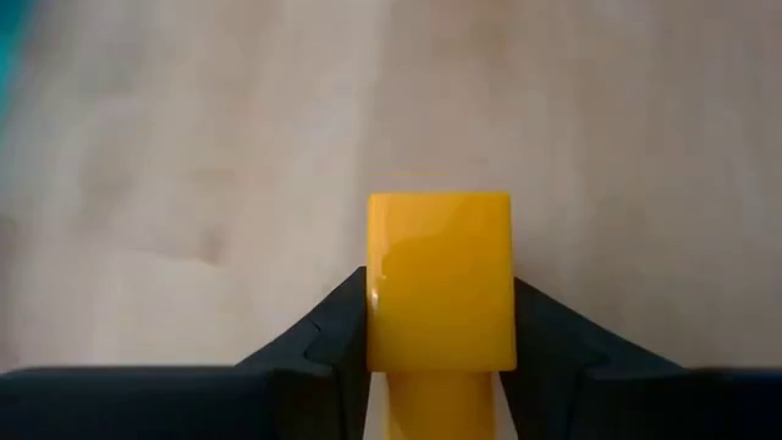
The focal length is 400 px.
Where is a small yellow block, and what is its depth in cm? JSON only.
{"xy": [441, 323], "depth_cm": 7.9}
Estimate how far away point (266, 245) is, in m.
0.140
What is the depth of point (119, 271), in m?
0.152
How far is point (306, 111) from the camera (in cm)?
14.8
